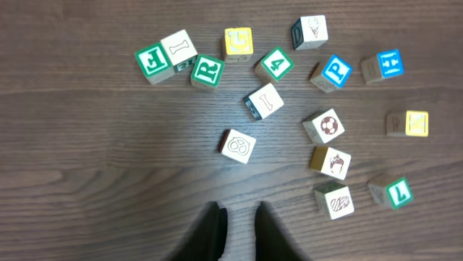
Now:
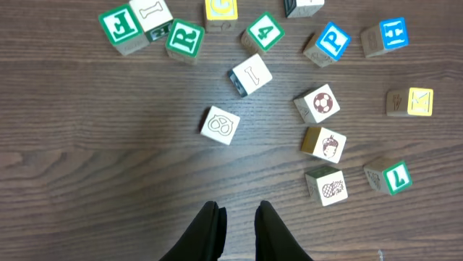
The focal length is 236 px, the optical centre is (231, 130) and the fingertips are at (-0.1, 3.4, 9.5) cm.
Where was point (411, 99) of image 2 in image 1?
[408, 121]
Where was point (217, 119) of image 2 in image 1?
[235, 140]
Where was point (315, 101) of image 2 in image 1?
[322, 123]
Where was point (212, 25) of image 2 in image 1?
[230, 58]
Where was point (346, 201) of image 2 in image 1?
[353, 214]
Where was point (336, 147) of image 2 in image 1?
[342, 165]
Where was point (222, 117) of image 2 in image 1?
[240, 139]
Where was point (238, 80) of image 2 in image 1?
[253, 105]
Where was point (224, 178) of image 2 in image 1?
[241, 194]
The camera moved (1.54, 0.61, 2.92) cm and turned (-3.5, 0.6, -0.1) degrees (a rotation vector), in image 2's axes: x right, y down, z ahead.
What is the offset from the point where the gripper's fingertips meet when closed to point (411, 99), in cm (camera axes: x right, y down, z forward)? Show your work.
Same point in image 1: (408, 121)
Lens distortion: small
Without the rotation = (408, 121) rotated by (3.5, -0.6, 0.1) degrees = (405, 107)
Parallax in y = 107 − 99 = 8 px, too small to triangulate
Depth by eye ≈ 25.2 cm
Right of the camera ≈ 19.4 cm
Down from the camera ≈ -3.4 cm
From the fingertips = (right, down, depth) − fingertips = (19.4, -3.4, 25.2) − (-0.1, 3.4, 9.5) = (19.5, -6.8, 15.7) cm
If I closed now, would that point be between the fingertips? no
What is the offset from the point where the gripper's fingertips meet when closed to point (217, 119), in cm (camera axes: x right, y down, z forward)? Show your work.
Same point in image 1: (235, 140)
Lens distortion: small
Without the rotation = (235, 140) rotated by (3.5, -0.6, 0.1) degrees = (233, 126)
Parallax in x = 233 − 217 = 16 px
Pixels from centre = 233 − 231 = 2 px
Depth = (focal length × move right − pixels from centre × move ahead) ÷ parallax = (236 × 1.54 − 2 × 2.92) ÷ 16 = (363.44 − 5.84) ÷ 16 = 357.6 ÷ 16 = 22.4 cm
Right of the camera = (x − centre x) × depth ÷ focal length = (217 − 231) × 22.4 ÷ 236 = -1.3 cm
Down from the camera = (y − centre y) × depth ÷ focal length = (119 − 130) × 22.4 ÷ 236 = -1.0 cm
From the fingertips = (right, down, depth) − fingertips = (-1.3, -1.0, 22.4) − (-0.1, 3.4, 9.5) = (-1.2, -4.4, 12.9) cm
If I closed now, would that point be between the fingertips? no
